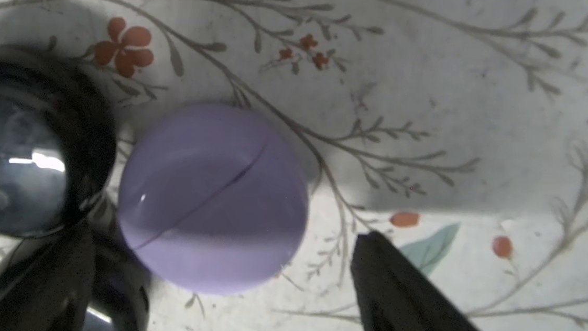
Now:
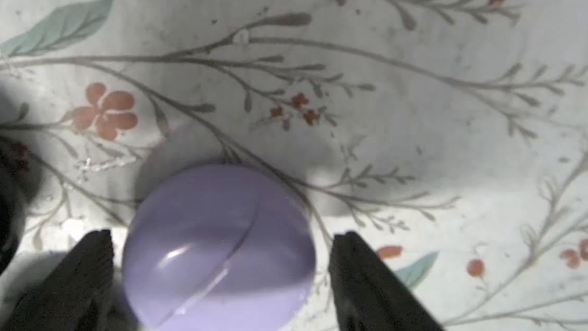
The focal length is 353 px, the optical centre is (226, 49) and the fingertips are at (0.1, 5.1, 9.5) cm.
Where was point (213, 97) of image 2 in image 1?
[224, 35]
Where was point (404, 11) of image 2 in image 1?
out of view
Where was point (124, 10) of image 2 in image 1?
out of view
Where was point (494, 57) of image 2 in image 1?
[507, 2]
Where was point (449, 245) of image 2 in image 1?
[471, 217]
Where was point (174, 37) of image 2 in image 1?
out of view
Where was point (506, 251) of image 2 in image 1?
[536, 228]
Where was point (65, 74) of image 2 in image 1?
[89, 8]
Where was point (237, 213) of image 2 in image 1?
[234, 153]
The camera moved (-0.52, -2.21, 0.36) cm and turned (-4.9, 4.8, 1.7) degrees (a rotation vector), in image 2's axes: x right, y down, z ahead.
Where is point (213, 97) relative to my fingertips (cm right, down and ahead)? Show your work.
Same point in image 1: (224, 35)
Lens distortion: small
Without the rotation = (224, 35) rotated by (4.9, -4.8, -1.7) degrees = (193, 5)
Disparity in y = 5 - 97 = -92 px
Pixels from centre = 5 - 49 = -44 px
Depth = (focal length * move down - pixels from centre * move ahead) / disparity = (353 * (-2.21) - (-44) * 0.36) / (-92) = (-780.13 - (-15.84)) / (-92) = -764.29 / (-92) = 8.3 cm
Right of the camera = (x - centre x) * depth / focal length = (213 - 226) * 8.3 / 353 = -0.3 cm
Down from the camera = (y - centre y) * depth / focal length = (97 - 49) * 8.3 / 353 = 1.1 cm
Offset = (right, down, depth) - fingertips = (-0.3, 1.1, 8.3) - (0.1, 5.1, 9.5) = (-0.4, -4.0, -1.2) cm
Between the fingers? no
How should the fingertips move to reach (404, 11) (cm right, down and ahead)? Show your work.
Same point in image 1: out of view, so can't triangulate
Depth by eye ≈ 8.1 cm
Right of the camera = (x - centre x) * depth / focal length = (404 - 226) * 8.1 / 353 = 4.1 cm
Down from the camera = (y - centre y) * depth / focal length = (11 - 49) * 8.1 / 353 = -0.9 cm
Offset = (right, down, depth) - fingertips = (4.1, -0.9, 8.1) - (0.1, 5.1, 9.5) = (4.0, -6.0, -1.4) cm
Between the fingers? no
